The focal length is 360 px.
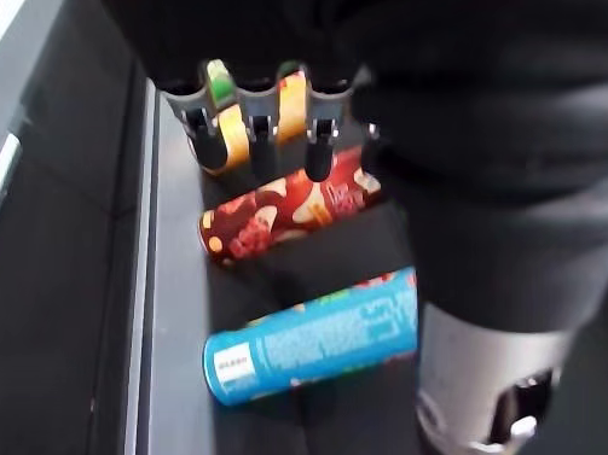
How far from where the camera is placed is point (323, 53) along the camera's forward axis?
84 millimetres

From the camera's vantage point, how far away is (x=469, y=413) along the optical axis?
0.072m

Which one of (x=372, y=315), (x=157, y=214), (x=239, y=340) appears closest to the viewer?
(x=372, y=315)

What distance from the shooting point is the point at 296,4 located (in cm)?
6.7

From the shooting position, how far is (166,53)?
9.2 cm

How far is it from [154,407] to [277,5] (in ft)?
0.779

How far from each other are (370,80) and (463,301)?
41 mm

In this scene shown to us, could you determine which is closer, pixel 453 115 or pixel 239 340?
pixel 453 115

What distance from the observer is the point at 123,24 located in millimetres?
87

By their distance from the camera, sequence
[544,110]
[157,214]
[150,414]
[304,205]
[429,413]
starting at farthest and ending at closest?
1. [304,205]
2. [157,214]
3. [150,414]
4. [429,413]
5. [544,110]

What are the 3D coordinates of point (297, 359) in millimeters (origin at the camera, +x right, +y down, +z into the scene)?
(-4, 99, 266)

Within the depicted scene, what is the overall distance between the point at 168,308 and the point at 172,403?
70 mm

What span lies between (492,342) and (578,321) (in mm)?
14

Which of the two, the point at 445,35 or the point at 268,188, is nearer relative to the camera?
the point at 445,35

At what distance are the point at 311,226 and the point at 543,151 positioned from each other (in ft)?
1.001

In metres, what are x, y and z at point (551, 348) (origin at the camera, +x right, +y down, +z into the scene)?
(0.043, 0.021, 0.062)

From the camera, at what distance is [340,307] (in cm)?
26.9

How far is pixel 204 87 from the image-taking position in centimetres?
13.1

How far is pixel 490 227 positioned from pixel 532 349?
26 millimetres

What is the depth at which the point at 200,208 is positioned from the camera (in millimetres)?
381

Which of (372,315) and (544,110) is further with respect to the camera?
(372,315)

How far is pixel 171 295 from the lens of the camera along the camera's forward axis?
285 mm

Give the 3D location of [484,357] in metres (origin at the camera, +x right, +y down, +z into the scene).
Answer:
(0.033, 0.024, 0.065)
